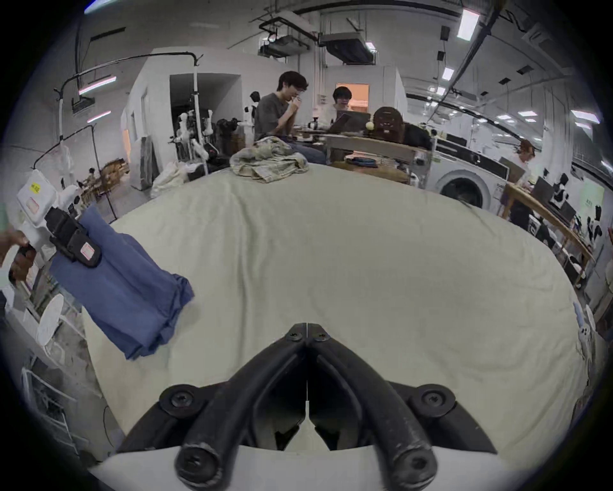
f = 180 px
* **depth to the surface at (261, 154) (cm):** 75
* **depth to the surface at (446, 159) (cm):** 84
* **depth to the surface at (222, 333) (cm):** 20
